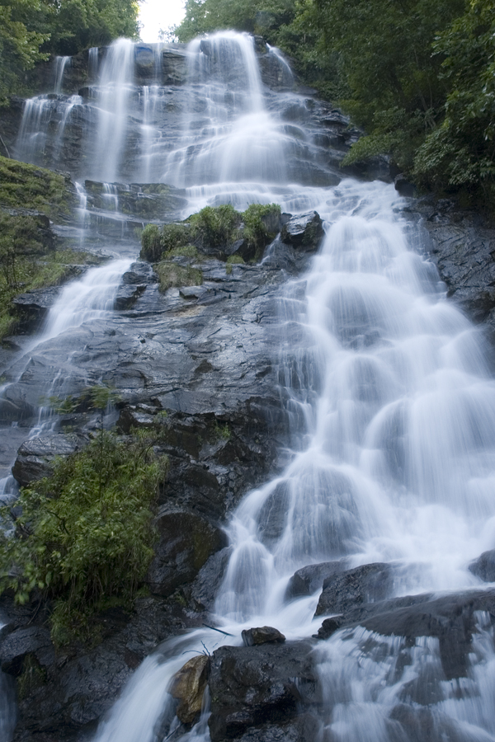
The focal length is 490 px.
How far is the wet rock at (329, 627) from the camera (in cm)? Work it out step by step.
Opposite edges: (316, 637), (343, 615)
Physical size: about 32.3 cm
Size in the image = sqrt((343 - 316)^2 + (637 - 615)^2) = 35 px
Distance from the camera = focal length * physical size / size in the image = 490 * 32.3 / 35 = 452.2 cm
